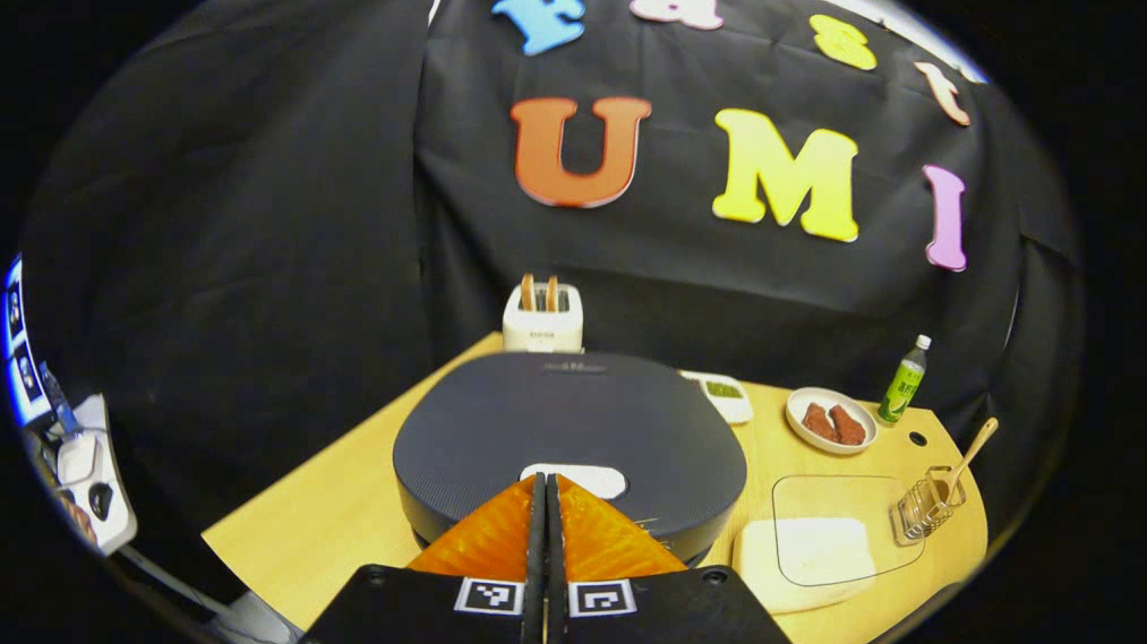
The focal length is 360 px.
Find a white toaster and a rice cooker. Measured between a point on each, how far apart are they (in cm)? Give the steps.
White toaster: at (542, 317), depth: about 51.8 cm
Rice cooker: at (567, 432), depth: about 19.4 cm
Offset in the image plane: about 9.5 cm
Depth offset = 51.8 - 19.4 = 32.4 cm
Distance = sqrt(offset in the image plane^2 + depth offset^2) = sqrt(9.5^2 + 32.4^2) = 33.8 cm
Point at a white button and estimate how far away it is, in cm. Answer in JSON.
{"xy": [587, 477], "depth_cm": 15.9}
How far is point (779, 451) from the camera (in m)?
0.450
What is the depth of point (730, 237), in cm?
67.7
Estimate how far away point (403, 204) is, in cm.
76.4
